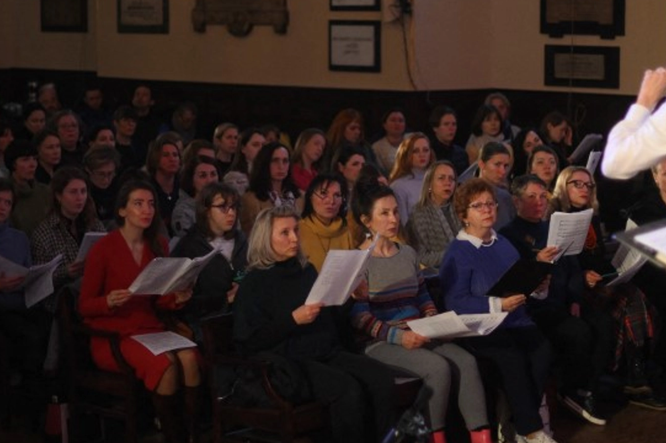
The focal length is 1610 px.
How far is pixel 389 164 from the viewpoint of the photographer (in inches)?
465

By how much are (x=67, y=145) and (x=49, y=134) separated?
1.35 m

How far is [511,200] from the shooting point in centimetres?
880

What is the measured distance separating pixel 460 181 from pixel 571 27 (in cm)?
421

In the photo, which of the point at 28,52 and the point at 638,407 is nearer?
the point at 638,407

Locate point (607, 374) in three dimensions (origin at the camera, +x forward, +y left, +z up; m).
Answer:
(8.12, -1.38, -0.77)

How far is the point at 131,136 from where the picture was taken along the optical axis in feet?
41.5

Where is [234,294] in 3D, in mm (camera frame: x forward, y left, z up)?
(7246, 440, -327)

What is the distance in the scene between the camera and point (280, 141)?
34.6 feet

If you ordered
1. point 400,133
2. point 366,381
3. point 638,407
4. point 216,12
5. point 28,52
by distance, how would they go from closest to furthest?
1. point 366,381
2. point 638,407
3. point 400,133
4. point 216,12
5. point 28,52

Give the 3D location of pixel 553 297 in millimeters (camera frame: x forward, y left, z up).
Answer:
(7815, -1068, -370)

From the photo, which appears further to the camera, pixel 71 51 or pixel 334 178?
pixel 71 51

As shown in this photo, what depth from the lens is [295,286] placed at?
6.66 metres

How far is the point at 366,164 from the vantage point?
9.47 metres

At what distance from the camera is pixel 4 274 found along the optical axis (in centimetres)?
755

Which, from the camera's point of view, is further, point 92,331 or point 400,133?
point 400,133

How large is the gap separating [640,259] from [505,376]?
1.15 meters

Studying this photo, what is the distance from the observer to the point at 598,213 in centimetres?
906

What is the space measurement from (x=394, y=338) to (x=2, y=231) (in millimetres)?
2161

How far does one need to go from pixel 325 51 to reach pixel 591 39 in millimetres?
2497

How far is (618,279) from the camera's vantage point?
7849 millimetres

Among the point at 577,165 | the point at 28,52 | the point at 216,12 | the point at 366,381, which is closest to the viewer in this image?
the point at 366,381

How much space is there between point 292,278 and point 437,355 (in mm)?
745
